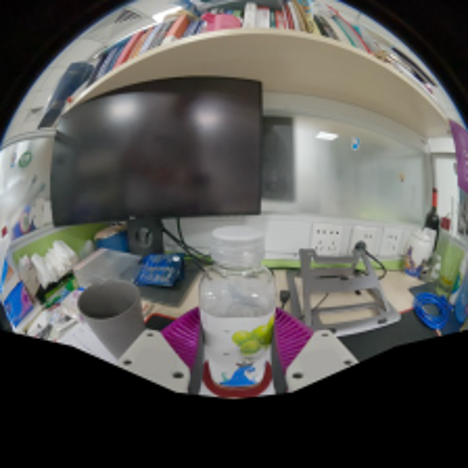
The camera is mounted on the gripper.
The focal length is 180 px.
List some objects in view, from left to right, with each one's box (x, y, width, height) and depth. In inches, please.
1. black monitor: [50, 77, 211, 149]; 12.7 in
2. gray cup: [77, 280, 67, 79]; 7.5 in
3. blue package: [134, 253, 50, 33]; 14.7 in
4. gray laptop stand: [299, 249, 102, 87]; 12.6 in
5. white power socket: [311, 224, 32, 33]; 16.5 in
6. white power socket: [349, 226, 31, 29]; 15.6 in

